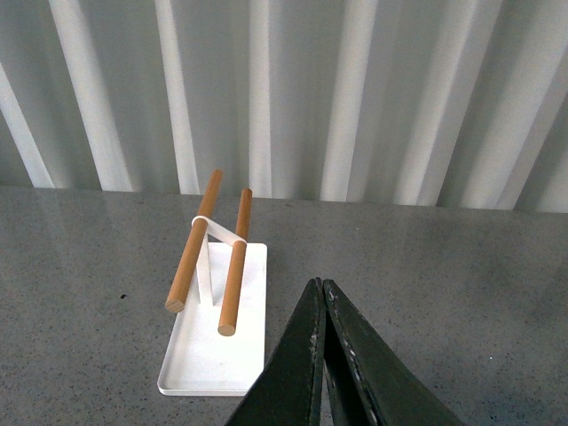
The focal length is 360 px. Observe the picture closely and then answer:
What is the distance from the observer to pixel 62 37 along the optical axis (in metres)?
0.54

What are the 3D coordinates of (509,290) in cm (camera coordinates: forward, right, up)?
(50.7, 32.7, -10.4)

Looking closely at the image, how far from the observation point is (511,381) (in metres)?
0.38

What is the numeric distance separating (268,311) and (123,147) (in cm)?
42.1

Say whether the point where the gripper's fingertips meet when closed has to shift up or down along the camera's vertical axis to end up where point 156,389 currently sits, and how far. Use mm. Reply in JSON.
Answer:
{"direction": "down", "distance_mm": 150}

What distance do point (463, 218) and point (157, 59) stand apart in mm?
624

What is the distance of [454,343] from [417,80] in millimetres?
426

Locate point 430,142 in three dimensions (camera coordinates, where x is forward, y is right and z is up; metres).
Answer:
(0.632, 0.264, 0.136)

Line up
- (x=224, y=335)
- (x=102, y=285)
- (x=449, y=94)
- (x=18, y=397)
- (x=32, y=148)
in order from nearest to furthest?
1. (x=224, y=335)
2. (x=18, y=397)
3. (x=102, y=285)
4. (x=449, y=94)
5. (x=32, y=148)

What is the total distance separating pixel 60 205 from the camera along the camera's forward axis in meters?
0.64

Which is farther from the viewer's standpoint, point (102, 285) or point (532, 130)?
point (532, 130)

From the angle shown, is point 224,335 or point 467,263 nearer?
point 224,335

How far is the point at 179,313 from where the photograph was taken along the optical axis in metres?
0.43

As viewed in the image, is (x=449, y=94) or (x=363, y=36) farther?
(x=449, y=94)

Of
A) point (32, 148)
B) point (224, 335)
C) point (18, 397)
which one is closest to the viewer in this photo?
point (224, 335)

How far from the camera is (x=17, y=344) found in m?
0.39

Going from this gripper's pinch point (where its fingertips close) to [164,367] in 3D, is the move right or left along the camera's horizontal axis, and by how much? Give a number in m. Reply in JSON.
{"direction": "left", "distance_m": 0.133}

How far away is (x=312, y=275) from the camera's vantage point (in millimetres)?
512

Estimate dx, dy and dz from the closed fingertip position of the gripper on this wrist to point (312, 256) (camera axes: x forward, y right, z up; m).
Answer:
(0.448, 0.036, -0.038)

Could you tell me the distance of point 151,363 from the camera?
37.7 cm

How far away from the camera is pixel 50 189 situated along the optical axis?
0.69 metres

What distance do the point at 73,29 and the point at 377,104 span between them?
494mm

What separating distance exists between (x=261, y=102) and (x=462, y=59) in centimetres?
32.6

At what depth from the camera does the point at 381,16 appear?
20.50 inches

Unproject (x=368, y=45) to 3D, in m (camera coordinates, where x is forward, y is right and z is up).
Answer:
(0.540, 0.130, 0.265)

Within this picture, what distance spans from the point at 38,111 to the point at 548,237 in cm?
94.5

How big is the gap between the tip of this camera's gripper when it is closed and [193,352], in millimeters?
332
